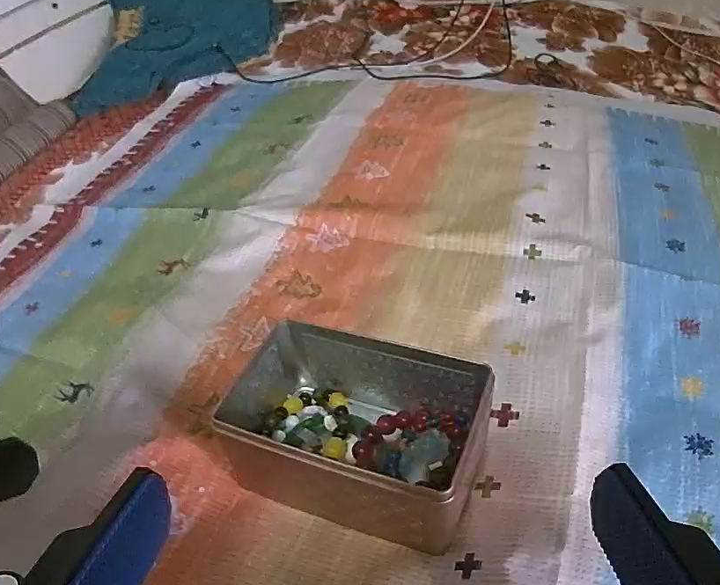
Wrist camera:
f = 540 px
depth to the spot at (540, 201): 20.8 in
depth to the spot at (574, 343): 15.2 in
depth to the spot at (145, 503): 3.9 in
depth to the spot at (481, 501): 11.8 in
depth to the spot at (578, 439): 12.7 in
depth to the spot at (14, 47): 35.3 in
